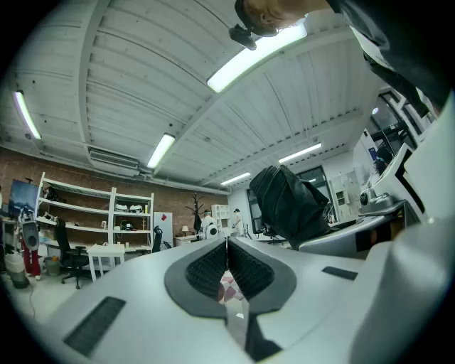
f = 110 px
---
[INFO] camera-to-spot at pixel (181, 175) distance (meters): 3.9
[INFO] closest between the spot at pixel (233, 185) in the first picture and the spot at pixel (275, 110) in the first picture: spot at pixel (275, 110) in the first picture
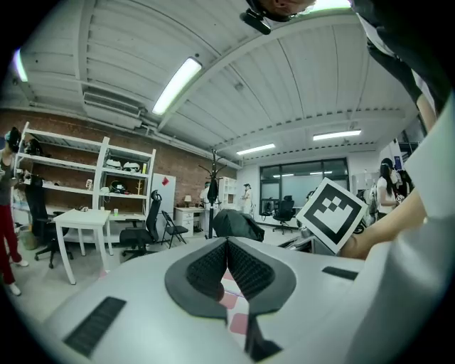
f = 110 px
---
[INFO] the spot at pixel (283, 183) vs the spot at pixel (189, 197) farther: spot at pixel (283, 183)
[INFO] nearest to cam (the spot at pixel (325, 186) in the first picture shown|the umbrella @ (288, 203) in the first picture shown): umbrella @ (288, 203) in the first picture shown
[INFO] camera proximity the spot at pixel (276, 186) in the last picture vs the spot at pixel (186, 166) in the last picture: spot at pixel (186, 166) in the last picture
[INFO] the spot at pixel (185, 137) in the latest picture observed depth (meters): 3.1
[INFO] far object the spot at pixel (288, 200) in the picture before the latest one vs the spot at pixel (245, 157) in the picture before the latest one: spot at pixel (245, 157) in the picture before the latest one
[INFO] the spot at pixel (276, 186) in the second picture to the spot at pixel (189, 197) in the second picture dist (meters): 3.6
